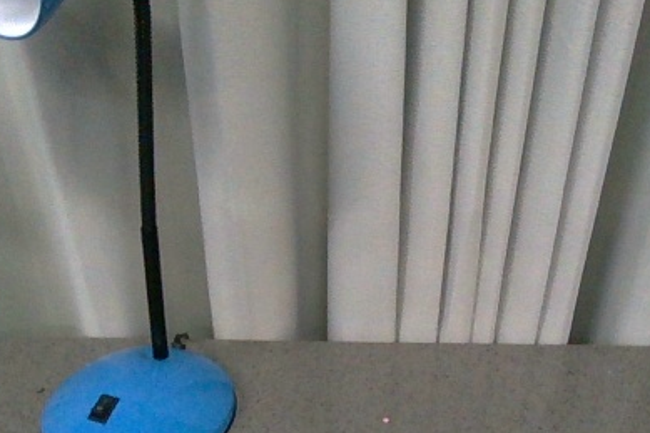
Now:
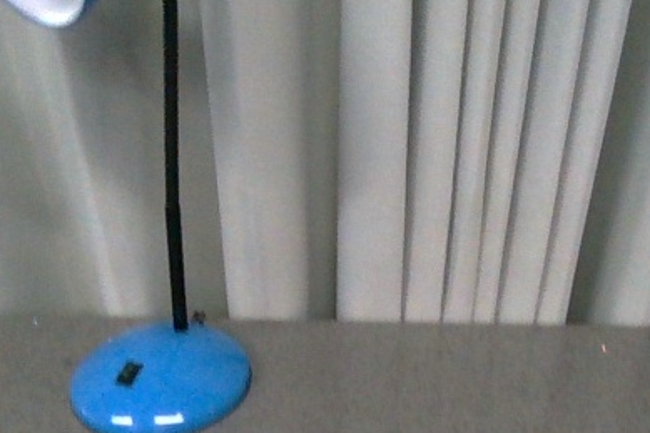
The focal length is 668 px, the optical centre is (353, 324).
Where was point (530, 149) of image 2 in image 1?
[533, 163]
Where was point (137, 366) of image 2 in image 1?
[113, 398]
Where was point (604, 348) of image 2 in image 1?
[608, 370]
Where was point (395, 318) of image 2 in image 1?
[389, 339]
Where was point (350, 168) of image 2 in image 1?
[340, 182]
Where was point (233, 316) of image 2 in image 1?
[217, 337]
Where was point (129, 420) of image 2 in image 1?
out of view
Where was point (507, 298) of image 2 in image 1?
[507, 317]
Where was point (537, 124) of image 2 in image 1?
[540, 136]
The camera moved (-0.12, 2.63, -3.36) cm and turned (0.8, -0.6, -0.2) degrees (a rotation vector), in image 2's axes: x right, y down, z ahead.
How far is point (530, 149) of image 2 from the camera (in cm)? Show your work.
Same point in image 1: (533, 163)
Lens distortion: small
With the camera's turn undone = (533, 163) rotated by (-0.8, 0.6, 0.2) degrees = (540, 173)
Disparity in y = 173 − 149 = 24 px
Pixels from centre = 173 − 324 = -151 px
Depth = (focal length × move down − pixels from centre × move ahead) ÷ disparity = (668 × 2.63 − (-151) × (-3.36)) ÷ 24 = (1756.84 − 507.36) ÷ 24 = 1249.48 ÷ 24 = 52.1 cm
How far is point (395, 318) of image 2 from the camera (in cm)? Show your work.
Same point in image 1: (389, 339)
Lens distortion: small
With the camera's turn undone = (389, 339) rotated by (-0.8, 0.6, 0.2) degrees = (396, 348)
Disparity in y = 348 − 318 = 30 px
Pixels from centre = 348 − 324 = 24 px
Depth = (focal length × move down − pixels from centre × move ahead) ÷ disparity = (668 × 2.63 − 24 × (-3.36)) ÷ 30 = (1756.84 − (-80.64)) ÷ 30 = 1837.48 ÷ 30 = 61.2 cm
